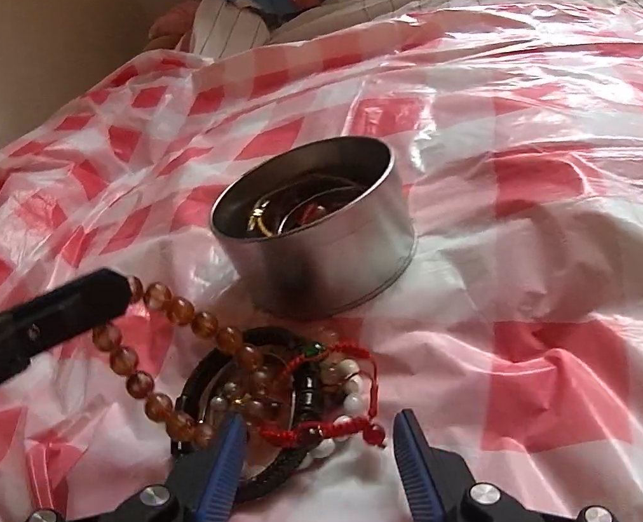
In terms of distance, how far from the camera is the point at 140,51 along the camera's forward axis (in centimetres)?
104.6

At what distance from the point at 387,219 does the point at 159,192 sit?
25.9 centimetres

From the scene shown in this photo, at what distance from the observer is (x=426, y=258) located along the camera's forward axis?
0.18m

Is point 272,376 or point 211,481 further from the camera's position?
point 272,376

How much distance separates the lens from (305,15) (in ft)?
2.50

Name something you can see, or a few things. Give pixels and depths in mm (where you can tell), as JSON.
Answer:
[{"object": "amber bead bracelet", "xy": [165, 357]}, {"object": "black bangle", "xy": [311, 395]}, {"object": "red string bracelet", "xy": [336, 427]}, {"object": "tin", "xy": [318, 237], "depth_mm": 160}]

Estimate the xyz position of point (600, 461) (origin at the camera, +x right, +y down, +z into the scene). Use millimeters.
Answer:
(84, 55, 83)

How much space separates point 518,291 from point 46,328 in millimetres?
176

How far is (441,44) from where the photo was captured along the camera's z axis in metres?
0.41

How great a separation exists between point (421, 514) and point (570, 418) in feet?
0.21

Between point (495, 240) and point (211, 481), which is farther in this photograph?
point (495, 240)

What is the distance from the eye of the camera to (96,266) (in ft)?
1.01

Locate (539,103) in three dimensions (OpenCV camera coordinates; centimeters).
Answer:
(14.7, -11.5, 22.4)

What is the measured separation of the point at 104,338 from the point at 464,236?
0.532ft

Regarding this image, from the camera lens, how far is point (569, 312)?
12.9cm

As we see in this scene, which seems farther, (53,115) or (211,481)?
(53,115)

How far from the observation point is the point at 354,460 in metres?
0.13

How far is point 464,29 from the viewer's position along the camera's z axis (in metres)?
0.42
